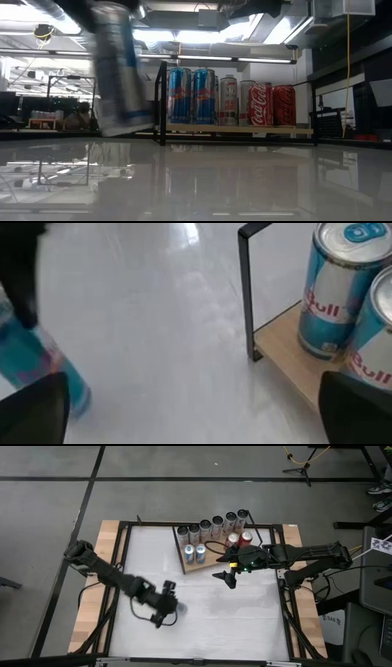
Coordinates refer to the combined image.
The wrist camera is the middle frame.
Tell the distance of the fingers tips to the can at <22, 361>.
24.0 centimeters
